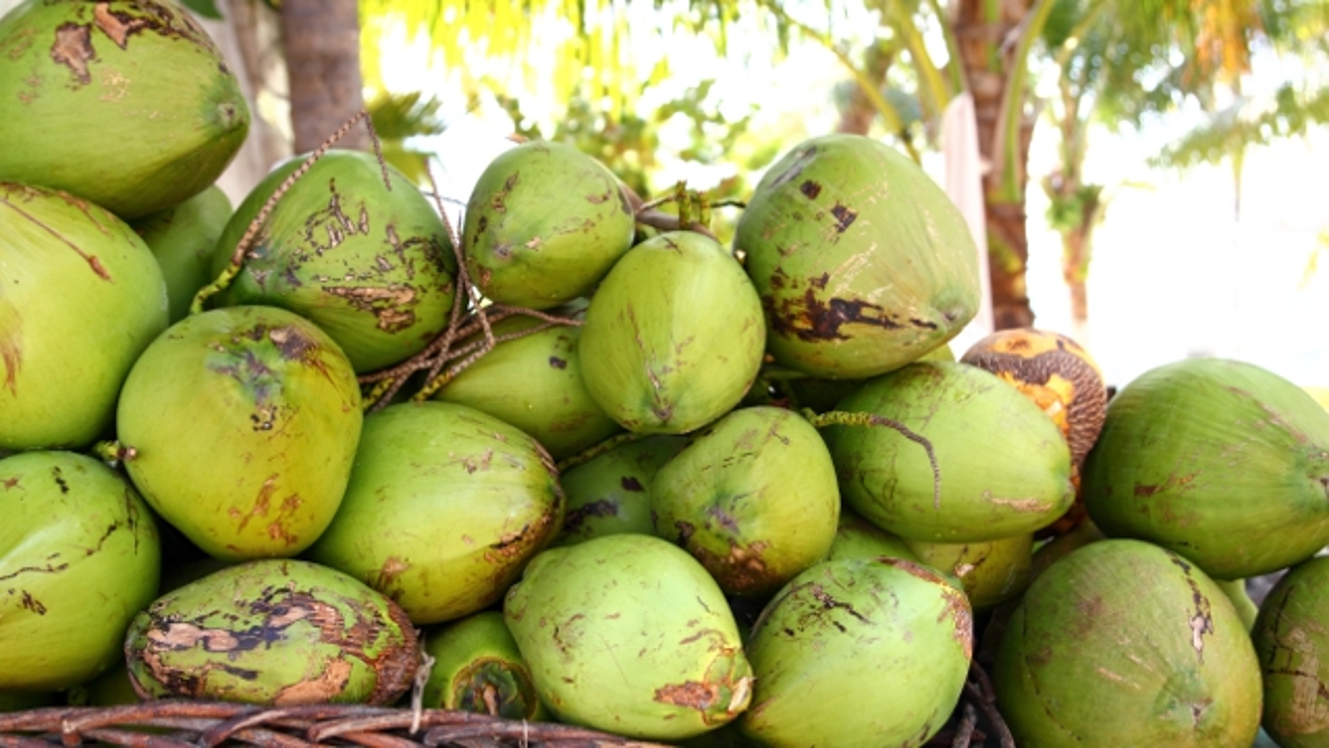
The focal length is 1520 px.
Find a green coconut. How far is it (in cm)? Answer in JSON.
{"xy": [273, 638], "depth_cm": 100.9}
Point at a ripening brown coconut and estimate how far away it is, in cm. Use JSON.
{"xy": [1051, 389], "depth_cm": 130.5}
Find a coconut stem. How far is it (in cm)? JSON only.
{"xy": [273, 206], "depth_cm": 118.5}
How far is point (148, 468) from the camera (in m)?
1.042
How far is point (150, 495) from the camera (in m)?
1.057
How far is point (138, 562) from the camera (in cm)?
105.6
